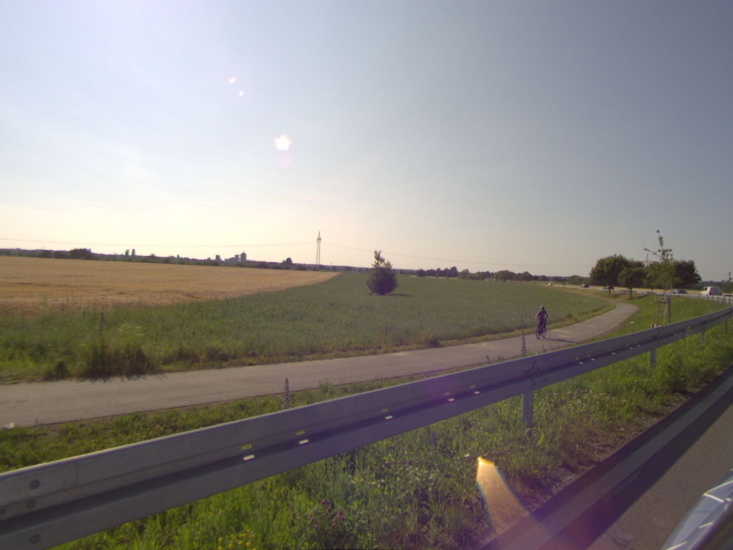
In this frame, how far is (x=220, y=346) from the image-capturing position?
42.3 ft

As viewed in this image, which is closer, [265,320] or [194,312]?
[265,320]

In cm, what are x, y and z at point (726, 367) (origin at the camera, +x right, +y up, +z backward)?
(601, -148, -779)

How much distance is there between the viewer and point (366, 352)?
1592 centimetres

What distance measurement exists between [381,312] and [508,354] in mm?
14220

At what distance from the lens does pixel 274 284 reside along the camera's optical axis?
68435 mm

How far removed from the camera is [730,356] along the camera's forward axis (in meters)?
8.68

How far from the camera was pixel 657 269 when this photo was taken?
1204 inches

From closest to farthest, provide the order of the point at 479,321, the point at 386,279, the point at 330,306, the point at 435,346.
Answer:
1. the point at 435,346
2. the point at 479,321
3. the point at 330,306
4. the point at 386,279

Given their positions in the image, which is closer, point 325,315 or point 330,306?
point 325,315

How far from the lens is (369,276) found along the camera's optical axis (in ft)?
232

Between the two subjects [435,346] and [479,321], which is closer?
[435,346]

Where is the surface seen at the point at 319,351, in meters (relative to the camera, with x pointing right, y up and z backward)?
(-1.55, -2.41, -14.85)

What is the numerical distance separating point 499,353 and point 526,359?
91.5 inches

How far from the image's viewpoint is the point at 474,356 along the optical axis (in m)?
16.5

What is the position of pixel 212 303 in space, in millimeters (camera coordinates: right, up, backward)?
(-10196, -1830, -29802)

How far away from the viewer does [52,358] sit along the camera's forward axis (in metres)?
10.7

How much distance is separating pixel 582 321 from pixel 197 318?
32.3 metres

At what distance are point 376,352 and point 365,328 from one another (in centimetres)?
496

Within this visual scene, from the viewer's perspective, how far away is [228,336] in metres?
15.9

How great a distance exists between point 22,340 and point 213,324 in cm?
717

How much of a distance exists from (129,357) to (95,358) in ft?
2.68

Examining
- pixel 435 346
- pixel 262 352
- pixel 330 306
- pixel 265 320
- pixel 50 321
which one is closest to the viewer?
pixel 262 352
